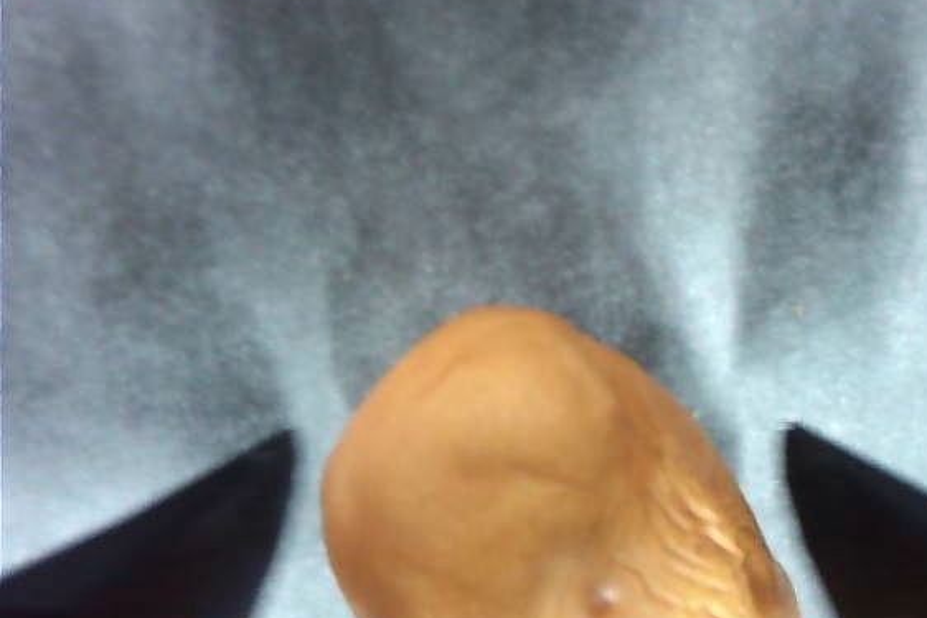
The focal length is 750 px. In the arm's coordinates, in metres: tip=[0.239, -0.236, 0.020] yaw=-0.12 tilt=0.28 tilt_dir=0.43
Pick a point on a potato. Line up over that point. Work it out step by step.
Potato: pixel (553, 521)
Going straight down, the gripper lands at: (539, 450)
Error right in the image ≈ -0.007 m
Error up in the image ≈ 0.007 m (as if seen from straight overhead; perspective puts the point's pixel below the landing spot)
Image right, in the arm's axes = (cos(yaw), sin(yaw)) = (cos(-0.12), sin(-0.12)) = (0.993, -0.120)
Image up, in the arm's axes = (-sin(yaw), cos(yaw)) = (0.120, 0.993)
Move = error right × image right + error up × image up = -0.007 × (0.993, -0.120) + 0.007 × (0.120, 0.993) = (-0.006, 0.008) m
New position = tip + move = (0.239, -0.236) + (-0.006, 0.008) = (0.233, -0.228) m
Distance to move = √((-0.006)² + 0.008²) = 0.010 m
Lined up before moving (within 0.02 m)? 0.010 < 0.02, so yes
